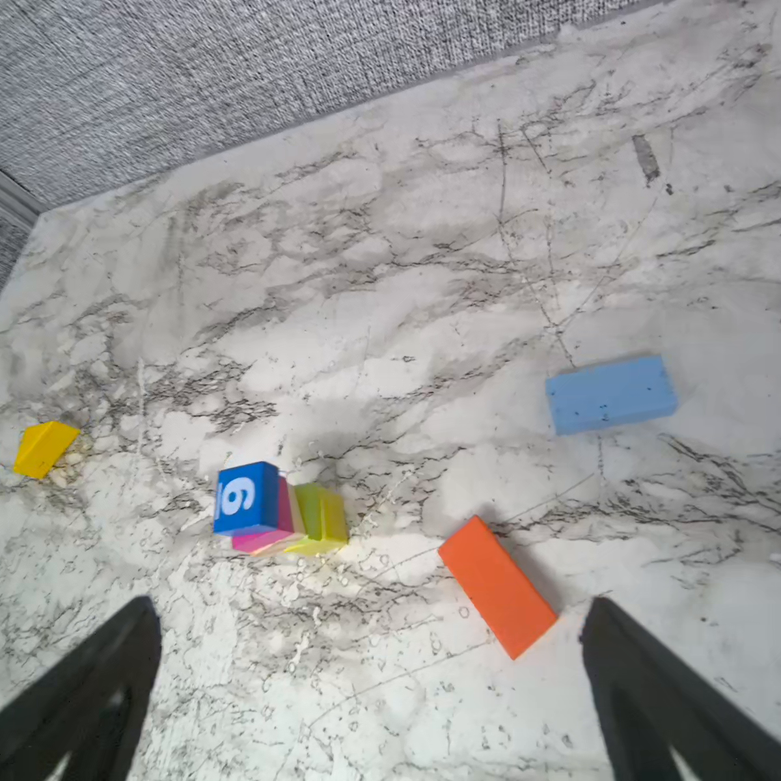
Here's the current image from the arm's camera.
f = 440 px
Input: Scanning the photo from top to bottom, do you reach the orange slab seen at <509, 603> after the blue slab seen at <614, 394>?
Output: Yes
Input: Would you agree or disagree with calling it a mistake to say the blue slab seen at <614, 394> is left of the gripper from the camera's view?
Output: Agree
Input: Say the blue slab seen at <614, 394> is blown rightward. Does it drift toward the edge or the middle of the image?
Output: The edge
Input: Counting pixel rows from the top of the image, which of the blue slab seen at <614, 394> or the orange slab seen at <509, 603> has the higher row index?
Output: The orange slab
